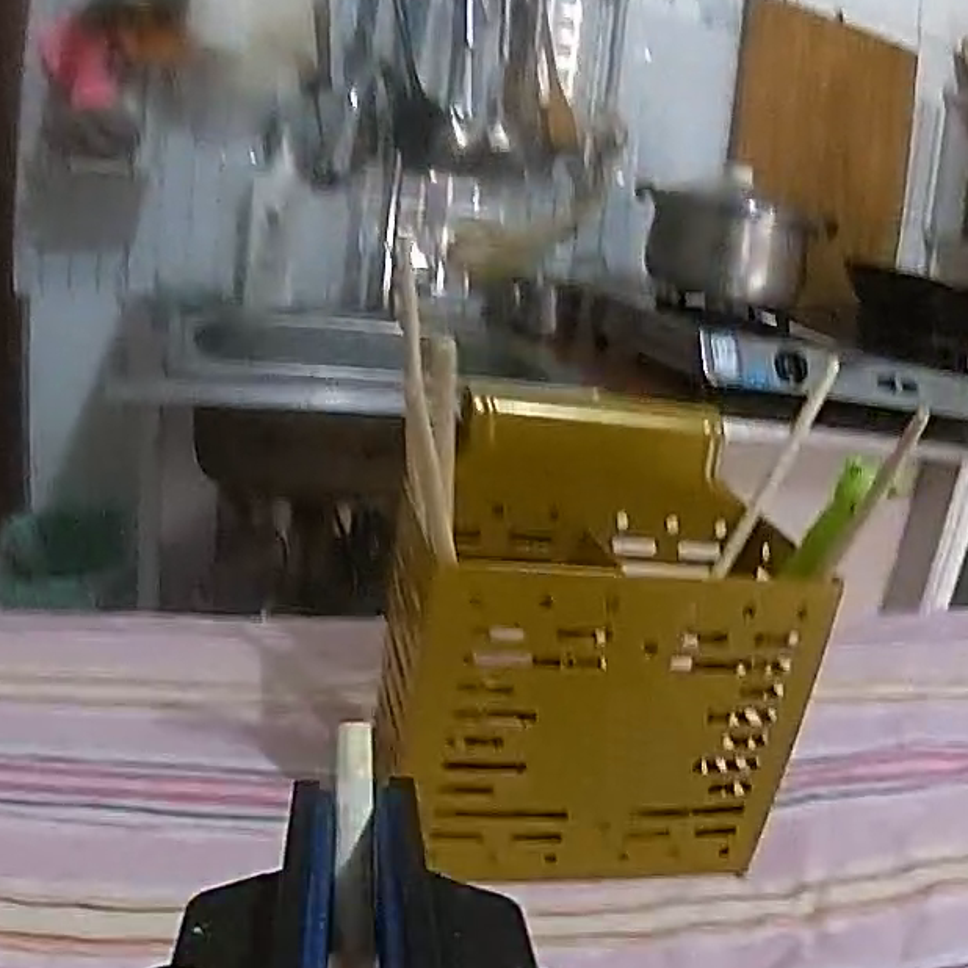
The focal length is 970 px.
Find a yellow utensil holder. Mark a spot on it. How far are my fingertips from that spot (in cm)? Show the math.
Where the fingertips would meet: pixel (349, 825), depth ≈ 13.1 cm
Yellow utensil holder: pixel (599, 702), depth ≈ 31.7 cm
Forward = object depth − fingertip depth = 31.7 − 13.1 = 18.6 cm
Right of the fingertips ≈ 8.4 cm
Down from the fingertips ≈ 0.9 cm
Straight-line distance = √(forward² + right² + down²) = √(18.6² + 8.4² + 0.9²) = 20.4 cm
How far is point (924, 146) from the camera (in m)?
1.601
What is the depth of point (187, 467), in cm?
122.3
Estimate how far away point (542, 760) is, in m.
0.325
